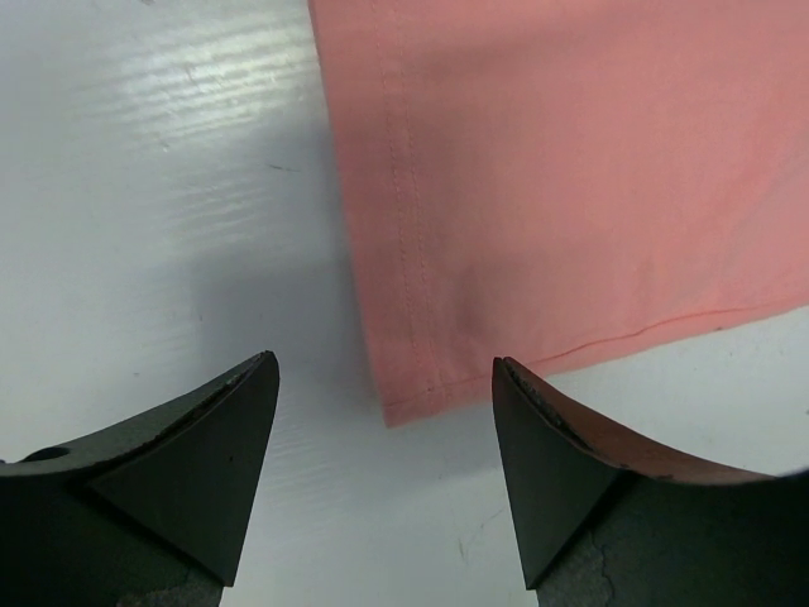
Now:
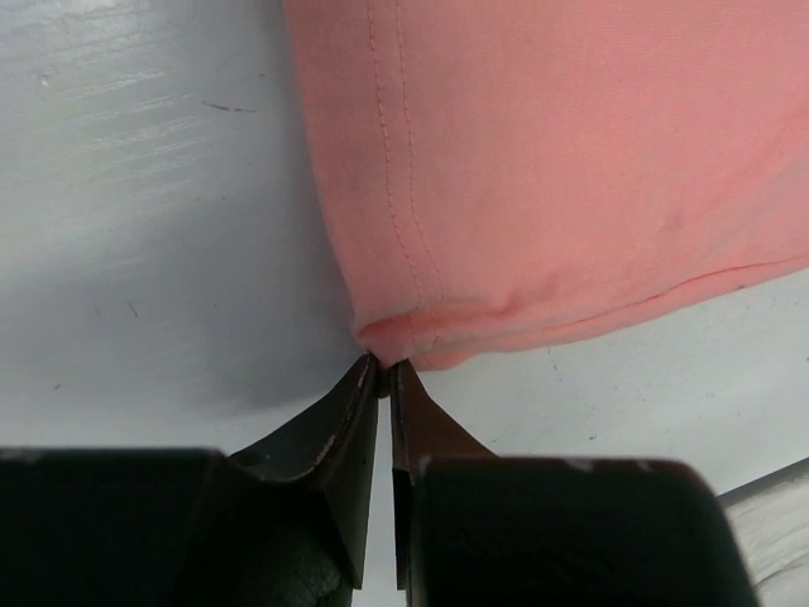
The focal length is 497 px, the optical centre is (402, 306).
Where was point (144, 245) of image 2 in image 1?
[213, 265]
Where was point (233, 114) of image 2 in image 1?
[284, 172]
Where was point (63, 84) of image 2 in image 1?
[175, 150]
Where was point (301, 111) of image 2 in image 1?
[332, 171]
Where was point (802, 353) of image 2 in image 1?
[799, 404]
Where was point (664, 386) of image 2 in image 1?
[658, 426]
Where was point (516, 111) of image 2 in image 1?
[495, 174]
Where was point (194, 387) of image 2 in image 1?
hidden
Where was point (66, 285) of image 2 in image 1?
[155, 292]
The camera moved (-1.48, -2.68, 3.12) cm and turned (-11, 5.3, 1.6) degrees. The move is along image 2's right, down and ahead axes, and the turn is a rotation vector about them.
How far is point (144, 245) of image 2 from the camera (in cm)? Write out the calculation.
In image 1: (213, 265)
Lens distortion: small
Without the rotation = (213, 265) rotated by (11, -5.3, -1.6) degrees = (148, 169)
Shift in y = 169 - 245 = -76 px
Pixels from centre = 169 - 306 = -137 px
Depth = (focal length · move down - pixels from centre · move ahead) / shift = (497 · (-2.68) - (-137) · 3.12) / (-76) = (-1331.96 - (-427.44)) / (-76) = -904.52 / (-76) = 11.9 cm
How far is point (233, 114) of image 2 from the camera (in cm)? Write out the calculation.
In image 1: (284, 172)
Lens distortion: small
Without the rotation = (284, 172) rotated by (11, -5.3, -1.6) degrees = (217, 61)
Shift in y = 61 - 114 = -53 px
Pixels from centre = 61 - 306 = -245 px
Depth = (focal length · move down - pixels from centre · move ahead) / shift = (497 · (-2.68) - (-245) · 3.12) / (-53) = (-1331.96 - (-764.4)) / (-53) = -567.56 / (-53) = 10.7 cm
